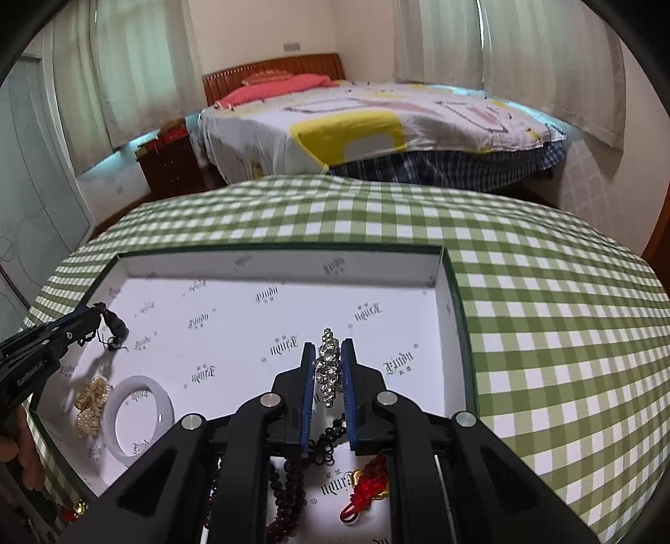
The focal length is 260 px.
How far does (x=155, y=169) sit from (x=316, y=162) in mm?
1868

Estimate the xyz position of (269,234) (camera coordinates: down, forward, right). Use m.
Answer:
(-0.053, 0.252, -0.057)

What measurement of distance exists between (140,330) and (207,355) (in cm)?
8.7

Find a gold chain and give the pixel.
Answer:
(91,404)

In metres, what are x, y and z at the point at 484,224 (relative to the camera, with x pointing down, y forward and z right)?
(-0.064, 0.217, 0.159)

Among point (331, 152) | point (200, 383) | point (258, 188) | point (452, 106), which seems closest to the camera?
point (200, 383)

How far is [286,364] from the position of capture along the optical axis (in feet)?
0.495

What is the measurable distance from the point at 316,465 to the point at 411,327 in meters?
0.101

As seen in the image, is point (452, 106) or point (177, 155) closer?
point (452, 106)

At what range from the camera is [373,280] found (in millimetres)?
184

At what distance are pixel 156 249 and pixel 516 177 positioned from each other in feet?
3.580

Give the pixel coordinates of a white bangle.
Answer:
(137, 417)

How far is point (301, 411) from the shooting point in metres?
0.074

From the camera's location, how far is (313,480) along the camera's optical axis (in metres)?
0.102

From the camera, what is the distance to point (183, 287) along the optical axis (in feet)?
0.695

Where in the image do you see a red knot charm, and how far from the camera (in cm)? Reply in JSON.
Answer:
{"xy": [367, 486], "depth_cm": 8.4}

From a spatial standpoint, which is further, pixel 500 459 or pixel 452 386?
pixel 452 386

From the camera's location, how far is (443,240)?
0.214 meters

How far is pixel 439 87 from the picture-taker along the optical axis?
117.4cm

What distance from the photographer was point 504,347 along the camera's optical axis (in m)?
0.136
